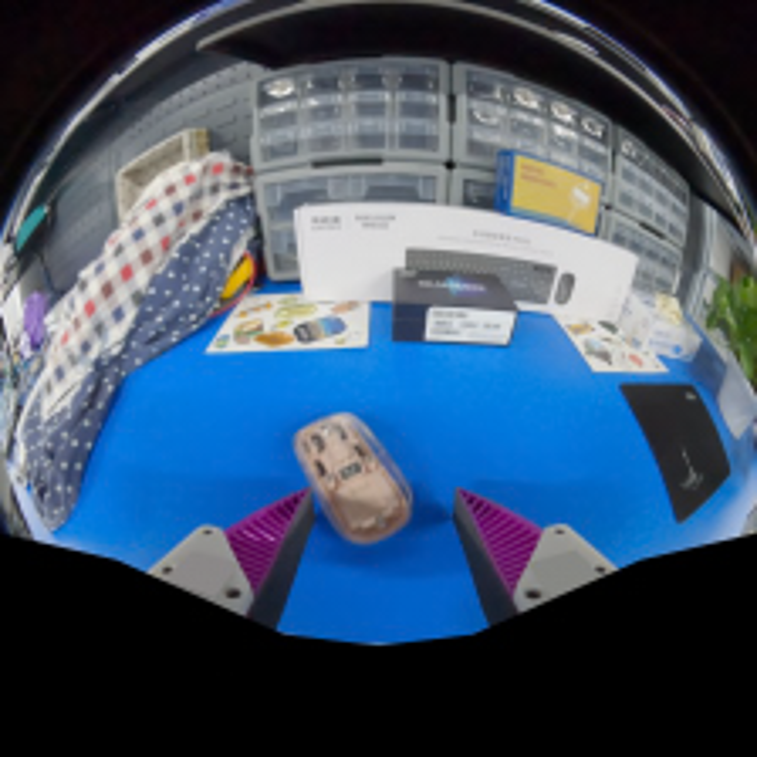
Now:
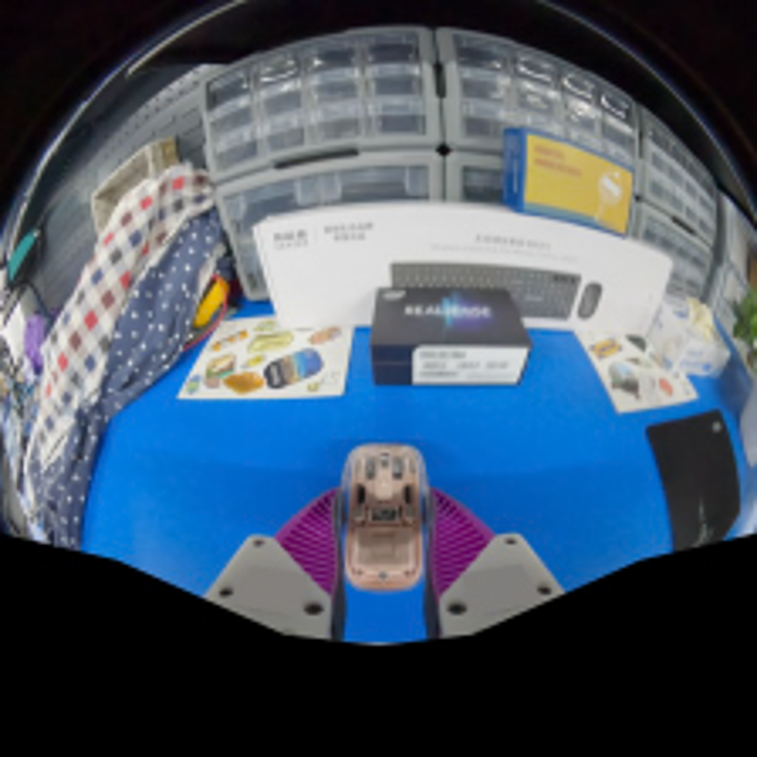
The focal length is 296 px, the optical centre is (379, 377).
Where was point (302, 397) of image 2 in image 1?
[330, 348]
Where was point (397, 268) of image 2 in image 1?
[410, 253]
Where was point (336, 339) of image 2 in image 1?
[355, 310]
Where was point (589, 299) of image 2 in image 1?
[564, 287]
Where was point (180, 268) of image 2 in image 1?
[218, 241]
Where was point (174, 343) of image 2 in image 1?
[204, 305]
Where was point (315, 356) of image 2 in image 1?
[339, 321]
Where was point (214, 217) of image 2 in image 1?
[250, 203]
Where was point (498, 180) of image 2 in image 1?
[491, 191]
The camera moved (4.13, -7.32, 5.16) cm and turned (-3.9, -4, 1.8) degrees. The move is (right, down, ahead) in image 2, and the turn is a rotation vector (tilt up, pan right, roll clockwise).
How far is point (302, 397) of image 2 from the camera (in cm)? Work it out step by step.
In image 1: (330, 348)
Lens distortion: small
Without the rotation = (330, 348) rotated by (3.9, 4, -1.8) degrees = (349, 329)
Parallax in y = 329 - 397 = -68 px
Pixels from centre = 329 - 377 = -48 px
Depth = (focal length × move down - pixels from centre × move ahead) / parallax = (296 × (-7.32) - (-48) × 5.16) / (-68) = (-2166.72 - (-247.68)) / (-68) = -1919.04 / (-68) = 28.2 cm
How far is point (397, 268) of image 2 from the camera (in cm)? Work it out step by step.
In image 1: (410, 253)
Lens distortion: too large to triangulate
Depth by eye ≈ 29.1 cm
